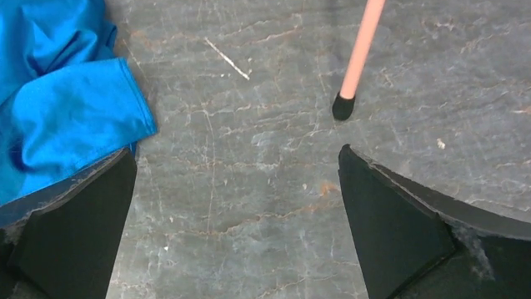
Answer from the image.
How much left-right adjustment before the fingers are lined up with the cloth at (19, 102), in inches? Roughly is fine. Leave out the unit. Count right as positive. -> -7
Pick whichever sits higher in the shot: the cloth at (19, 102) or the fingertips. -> the cloth at (19, 102)
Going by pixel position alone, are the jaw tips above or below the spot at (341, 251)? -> above
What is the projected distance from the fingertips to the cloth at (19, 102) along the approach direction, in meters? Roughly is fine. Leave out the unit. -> 0.12
